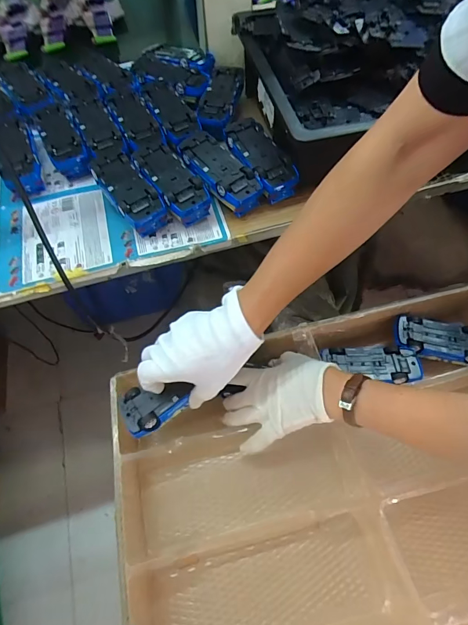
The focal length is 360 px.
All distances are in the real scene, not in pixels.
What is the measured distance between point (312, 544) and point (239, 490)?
10.0 cm

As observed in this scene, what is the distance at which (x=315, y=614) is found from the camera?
0.382 m

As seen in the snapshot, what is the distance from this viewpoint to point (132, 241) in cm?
46.1

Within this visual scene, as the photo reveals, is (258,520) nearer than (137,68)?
Yes

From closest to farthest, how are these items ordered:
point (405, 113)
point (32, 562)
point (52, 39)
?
1. point (405, 113)
2. point (52, 39)
3. point (32, 562)

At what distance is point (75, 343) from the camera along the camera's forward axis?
0.978 meters

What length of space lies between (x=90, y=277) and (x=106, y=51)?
561 millimetres

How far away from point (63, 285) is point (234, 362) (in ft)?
0.776

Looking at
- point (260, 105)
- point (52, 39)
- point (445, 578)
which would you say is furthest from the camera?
point (52, 39)

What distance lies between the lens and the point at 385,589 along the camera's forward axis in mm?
383

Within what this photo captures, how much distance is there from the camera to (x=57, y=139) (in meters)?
0.505

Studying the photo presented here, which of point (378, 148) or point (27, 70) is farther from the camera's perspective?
point (27, 70)

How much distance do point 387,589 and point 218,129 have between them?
612 millimetres

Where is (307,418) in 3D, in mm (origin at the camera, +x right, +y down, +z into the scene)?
(81, 118, 400)

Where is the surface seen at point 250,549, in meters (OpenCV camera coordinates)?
(0.019, 0.273, 0.415)

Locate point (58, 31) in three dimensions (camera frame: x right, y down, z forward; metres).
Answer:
(-0.342, -0.548, 0.696)

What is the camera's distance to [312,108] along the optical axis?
1.516 ft

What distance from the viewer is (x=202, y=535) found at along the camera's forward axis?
42.1cm

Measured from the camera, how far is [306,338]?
0.488 m

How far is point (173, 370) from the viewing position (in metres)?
0.372

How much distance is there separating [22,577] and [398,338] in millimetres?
1050

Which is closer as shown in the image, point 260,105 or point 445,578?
point 445,578

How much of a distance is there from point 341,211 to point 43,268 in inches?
14.10
